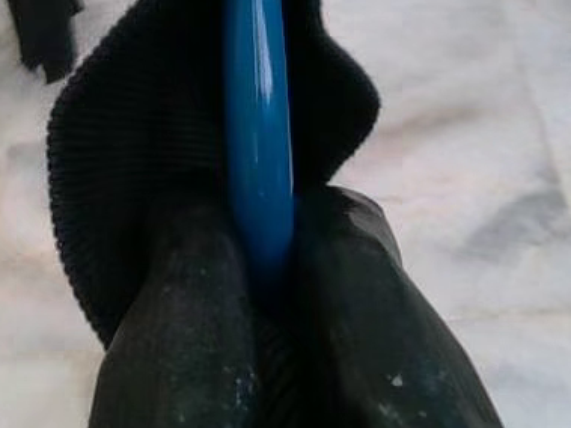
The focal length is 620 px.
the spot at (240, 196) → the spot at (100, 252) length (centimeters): 2.4
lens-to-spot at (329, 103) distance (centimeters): 10.6
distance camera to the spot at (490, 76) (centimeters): 105.5
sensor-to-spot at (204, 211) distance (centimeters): 8.2
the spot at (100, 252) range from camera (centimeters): 8.8
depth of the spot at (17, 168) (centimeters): 95.5
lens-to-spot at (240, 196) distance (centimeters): 8.0
